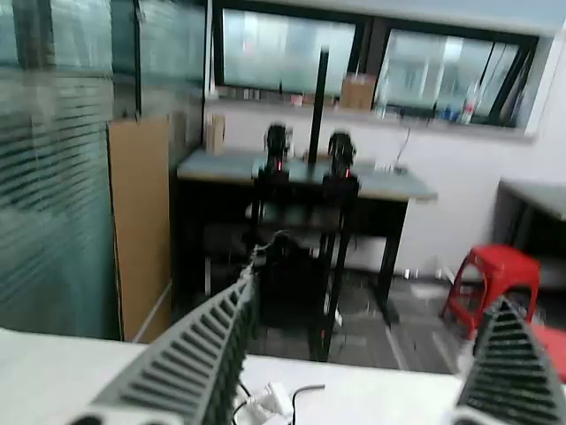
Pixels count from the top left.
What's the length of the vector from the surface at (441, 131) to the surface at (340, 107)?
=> 61 cm
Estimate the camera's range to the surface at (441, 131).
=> 237 cm
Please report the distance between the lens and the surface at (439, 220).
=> 255 cm
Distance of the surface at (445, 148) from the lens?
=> 240 cm
